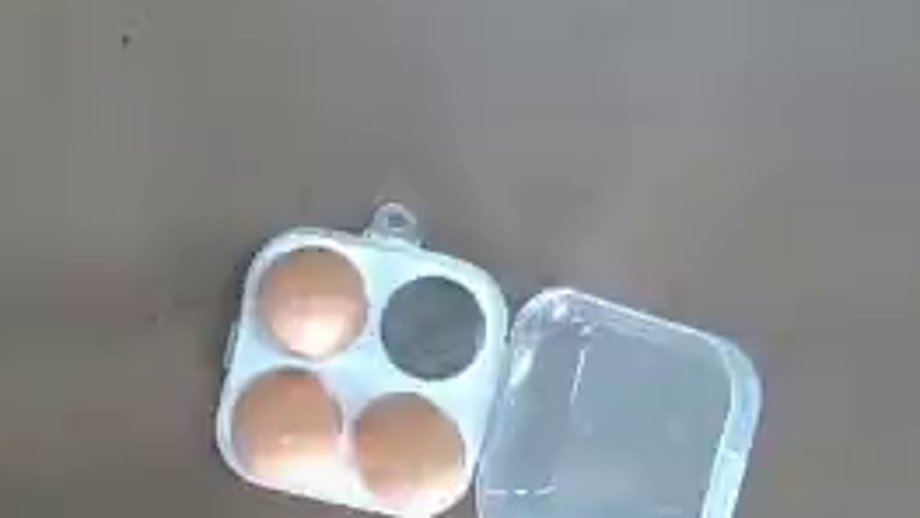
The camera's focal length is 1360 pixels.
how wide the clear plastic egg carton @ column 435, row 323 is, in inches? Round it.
Somewhere near 4 inches.
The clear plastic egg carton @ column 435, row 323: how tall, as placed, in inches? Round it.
Its top is 2 inches up.
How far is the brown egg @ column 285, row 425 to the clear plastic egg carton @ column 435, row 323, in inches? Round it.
That's roughly 3 inches.
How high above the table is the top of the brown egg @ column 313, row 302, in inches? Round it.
Its top is 2 inches up.
